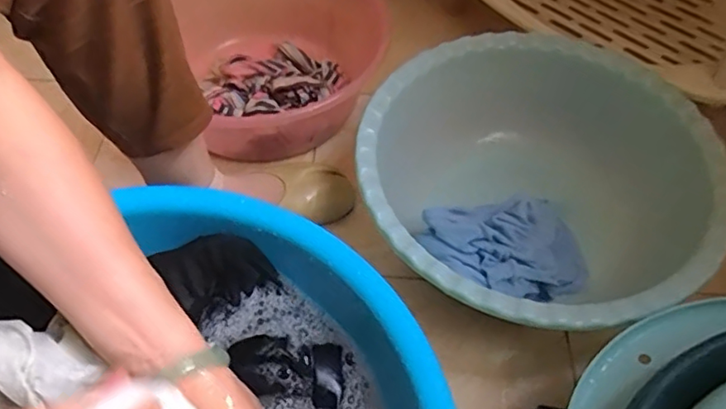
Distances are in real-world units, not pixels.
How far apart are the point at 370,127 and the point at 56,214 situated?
36.8cm

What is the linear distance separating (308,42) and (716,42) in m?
0.577

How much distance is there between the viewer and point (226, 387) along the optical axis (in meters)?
0.370

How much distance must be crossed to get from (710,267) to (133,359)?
1.610ft

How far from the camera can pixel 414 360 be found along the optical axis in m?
0.442

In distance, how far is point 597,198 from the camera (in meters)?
0.682

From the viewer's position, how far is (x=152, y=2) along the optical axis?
0.414 metres

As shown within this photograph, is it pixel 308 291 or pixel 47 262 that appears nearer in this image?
pixel 47 262

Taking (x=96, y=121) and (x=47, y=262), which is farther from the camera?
(x=96, y=121)

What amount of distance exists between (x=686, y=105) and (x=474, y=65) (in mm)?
240

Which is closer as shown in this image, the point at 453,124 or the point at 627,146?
the point at 627,146

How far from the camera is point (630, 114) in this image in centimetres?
67.3

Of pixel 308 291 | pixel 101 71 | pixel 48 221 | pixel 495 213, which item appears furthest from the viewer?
pixel 495 213

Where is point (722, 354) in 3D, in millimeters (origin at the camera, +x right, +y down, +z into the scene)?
(250, 105, 414)

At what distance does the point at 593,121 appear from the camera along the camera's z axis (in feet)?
2.272

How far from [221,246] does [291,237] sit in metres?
0.069

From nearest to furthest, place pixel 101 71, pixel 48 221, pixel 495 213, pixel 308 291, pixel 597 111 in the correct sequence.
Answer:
pixel 48 221
pixel 101 71
pixel 308 291
pixel 495 213
pixel 597 111

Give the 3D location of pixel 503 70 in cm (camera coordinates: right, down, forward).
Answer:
(17.6, -16.8, 72.0)

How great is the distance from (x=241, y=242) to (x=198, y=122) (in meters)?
0.120

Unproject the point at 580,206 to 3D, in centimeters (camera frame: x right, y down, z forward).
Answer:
(25.6, 0.2, 69.1)

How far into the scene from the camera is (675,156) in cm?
63.6

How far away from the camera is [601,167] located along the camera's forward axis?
2.249 ft

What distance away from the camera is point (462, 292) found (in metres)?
0.522
